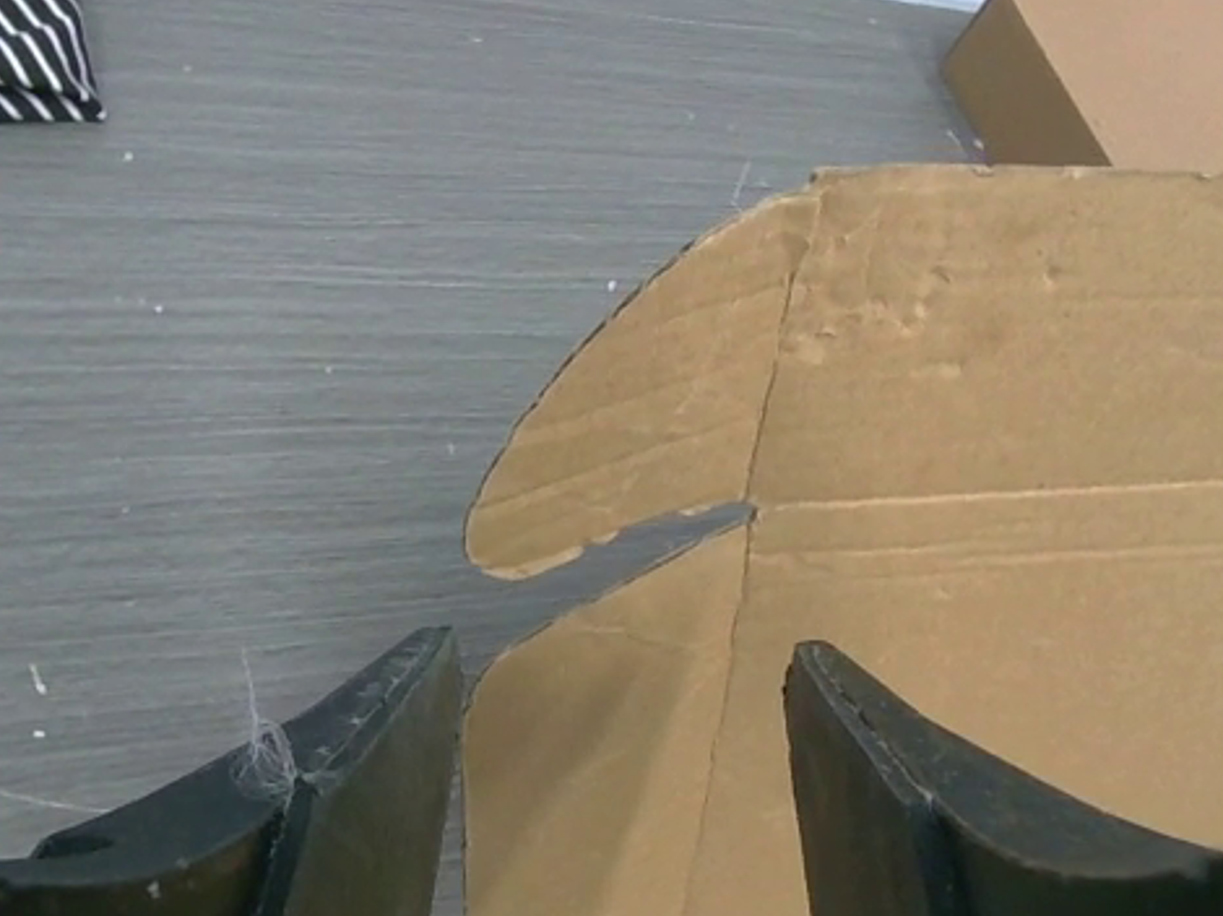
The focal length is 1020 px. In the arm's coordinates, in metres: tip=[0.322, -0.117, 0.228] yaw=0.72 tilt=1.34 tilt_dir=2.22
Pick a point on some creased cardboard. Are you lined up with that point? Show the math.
Creased cardboard: at (1086, 446)
Going straight down, the gripper lands at: (538, 724)
Gap right in the image: about 0.086 m
Gap up in the image: about 0.044 m
Image right, in the arm's axes = (cos(yaw), sin(yaw)) = (cos(0.72), sin(0.72)) = (0.752, 0.659)
Image up, in the arm's axes = (-sin(yaw), cos(yaw)) = (-0.659, 0.752)
Move = gap right * image right + gap up * image up = 0.086 * (0.752, 0.659) + 0.044 * (-0.659, 0.752) = (0.036, 0.090) m
Goal = tip + move = (0.322, -0.117) + (0.036, 0.090) = (0.358, -0.027) m
Length of the move = sqrt(0.036^2 + 0.090^2) = 0.097 m
Lined up (within 0.02 m)? 0.097 >= 0.02, so no
